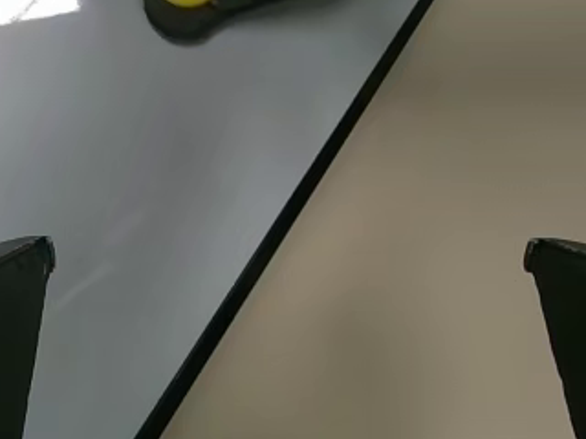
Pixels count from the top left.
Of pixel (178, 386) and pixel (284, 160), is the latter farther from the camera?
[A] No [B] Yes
[B]
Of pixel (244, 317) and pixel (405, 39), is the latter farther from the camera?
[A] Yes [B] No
[A]
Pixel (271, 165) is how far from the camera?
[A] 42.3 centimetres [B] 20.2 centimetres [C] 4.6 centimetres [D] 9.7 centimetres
[B]
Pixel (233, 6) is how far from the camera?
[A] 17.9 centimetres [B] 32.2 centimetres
[A]
